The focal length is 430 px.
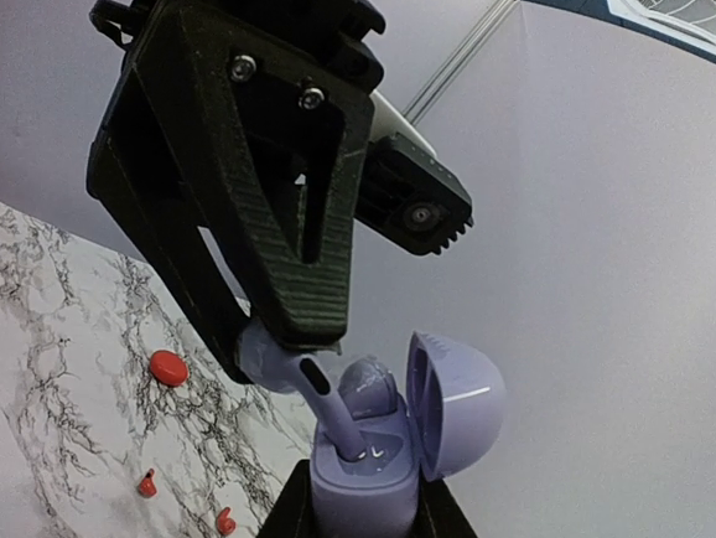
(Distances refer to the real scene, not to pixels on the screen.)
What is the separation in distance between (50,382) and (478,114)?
851 millimetres

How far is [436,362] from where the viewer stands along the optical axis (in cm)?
8.0

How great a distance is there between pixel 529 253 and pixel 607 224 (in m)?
0.142

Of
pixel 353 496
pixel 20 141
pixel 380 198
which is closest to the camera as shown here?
pixel 353 496

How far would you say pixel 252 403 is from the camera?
0.551 metres

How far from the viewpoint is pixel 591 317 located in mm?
583

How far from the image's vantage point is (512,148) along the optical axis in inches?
29.65

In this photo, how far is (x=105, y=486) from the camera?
0.907 feet

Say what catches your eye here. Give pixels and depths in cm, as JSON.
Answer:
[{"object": "charging case", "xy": [362, 493], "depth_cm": 6.4}]

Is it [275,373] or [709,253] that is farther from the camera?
[709,253]

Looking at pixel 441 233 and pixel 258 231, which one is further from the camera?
pixel 441 233

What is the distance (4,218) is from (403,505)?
2.041 feet

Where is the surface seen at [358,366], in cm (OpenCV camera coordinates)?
(0.0, 2.2, 9.5)

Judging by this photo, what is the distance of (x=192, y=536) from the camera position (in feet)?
0.971

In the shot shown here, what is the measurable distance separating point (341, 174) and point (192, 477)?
14.81 inches

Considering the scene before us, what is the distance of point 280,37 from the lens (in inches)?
4.14

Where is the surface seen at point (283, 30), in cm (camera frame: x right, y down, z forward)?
(-2.1, -6.6, 10.4)

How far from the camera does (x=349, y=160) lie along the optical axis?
104 millimetres
